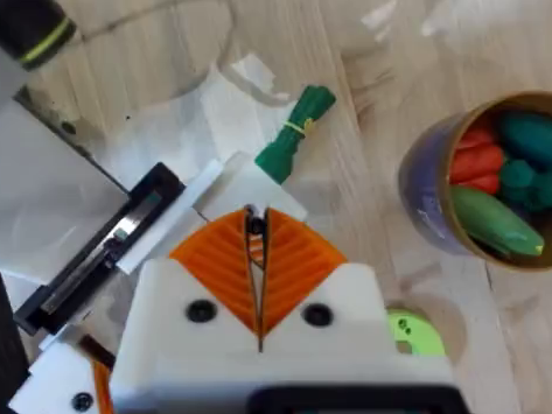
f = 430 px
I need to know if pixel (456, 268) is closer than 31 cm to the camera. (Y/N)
N
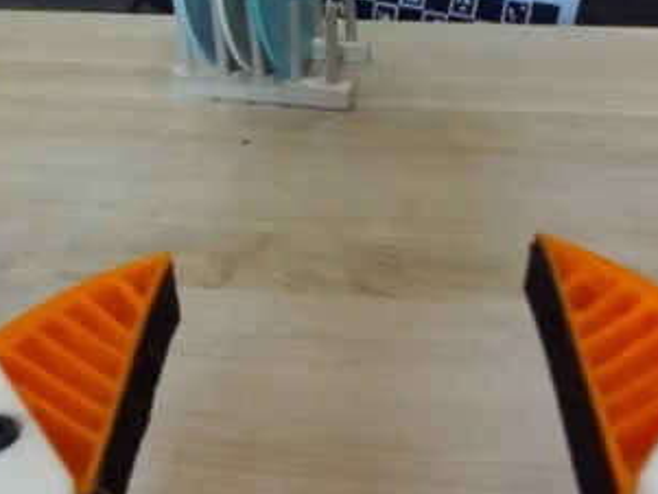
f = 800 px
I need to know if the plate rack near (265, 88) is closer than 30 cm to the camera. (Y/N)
N
